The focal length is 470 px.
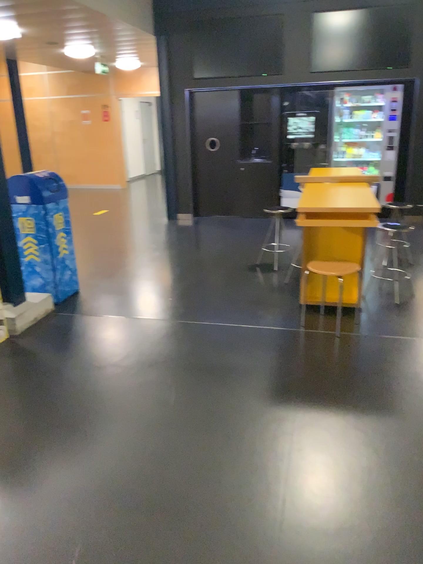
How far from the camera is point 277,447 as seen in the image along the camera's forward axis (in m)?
2.15

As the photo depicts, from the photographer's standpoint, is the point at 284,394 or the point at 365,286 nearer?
the point at 284,394

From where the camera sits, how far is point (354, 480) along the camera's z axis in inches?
76.5

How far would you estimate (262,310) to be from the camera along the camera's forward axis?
3.68 m

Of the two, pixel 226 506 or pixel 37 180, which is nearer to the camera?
pixel 226 506

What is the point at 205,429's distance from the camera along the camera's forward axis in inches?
90.2

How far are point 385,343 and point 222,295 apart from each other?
1.42 m

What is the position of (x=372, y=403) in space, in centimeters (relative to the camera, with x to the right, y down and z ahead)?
(86, 67, 248)

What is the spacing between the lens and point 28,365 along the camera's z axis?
2949mm

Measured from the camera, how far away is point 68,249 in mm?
3984

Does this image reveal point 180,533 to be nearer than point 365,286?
Yes

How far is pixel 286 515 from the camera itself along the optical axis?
178 cm

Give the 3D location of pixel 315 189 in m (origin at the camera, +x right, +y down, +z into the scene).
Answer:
(0.76, -0.63, 3.42)

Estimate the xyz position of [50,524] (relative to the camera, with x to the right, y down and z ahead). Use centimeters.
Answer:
(-61, 94, 178)

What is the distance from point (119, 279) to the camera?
450 cm

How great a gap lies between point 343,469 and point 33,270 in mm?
2835

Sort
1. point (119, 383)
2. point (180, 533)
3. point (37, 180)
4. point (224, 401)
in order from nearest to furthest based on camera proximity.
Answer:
point (180, 533), point (224, 401), point (119, 383), point (37, 180)

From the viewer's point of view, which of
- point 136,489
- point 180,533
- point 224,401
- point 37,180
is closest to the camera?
point 180,533

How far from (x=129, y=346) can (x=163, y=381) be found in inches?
21.2

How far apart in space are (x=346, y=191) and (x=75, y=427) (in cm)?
242

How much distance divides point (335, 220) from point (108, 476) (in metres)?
2.11

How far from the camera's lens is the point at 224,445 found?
7.15 feet

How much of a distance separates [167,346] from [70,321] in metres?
0.91
